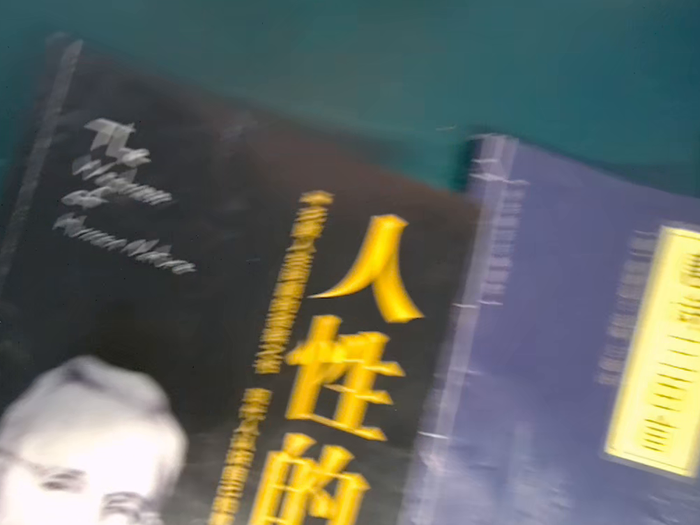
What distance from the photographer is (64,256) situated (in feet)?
0.397

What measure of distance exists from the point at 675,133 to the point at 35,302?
0.284m

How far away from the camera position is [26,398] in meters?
0.116

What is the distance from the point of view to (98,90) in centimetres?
12.6

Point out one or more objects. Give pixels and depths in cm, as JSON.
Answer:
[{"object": "black book", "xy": [169, 300], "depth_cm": 13.5}]

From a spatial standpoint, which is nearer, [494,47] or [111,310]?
[111,310]

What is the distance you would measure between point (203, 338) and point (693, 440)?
0.669ft

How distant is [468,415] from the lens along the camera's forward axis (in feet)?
0.647

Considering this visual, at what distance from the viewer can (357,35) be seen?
18.4cm

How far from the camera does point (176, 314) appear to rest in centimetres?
13.6

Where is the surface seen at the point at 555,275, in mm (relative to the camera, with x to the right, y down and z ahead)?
(75, 5, 212)

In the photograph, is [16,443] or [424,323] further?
[424,323]

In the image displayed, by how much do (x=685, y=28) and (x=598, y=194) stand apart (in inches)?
4.03

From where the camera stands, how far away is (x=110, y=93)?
127 mm

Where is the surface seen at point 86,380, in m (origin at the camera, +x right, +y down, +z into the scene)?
(-0.077, 0.033, 0.124)

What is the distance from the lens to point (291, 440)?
15.4cm

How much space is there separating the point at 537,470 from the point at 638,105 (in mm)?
158

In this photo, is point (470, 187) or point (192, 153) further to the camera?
point (470, 187)
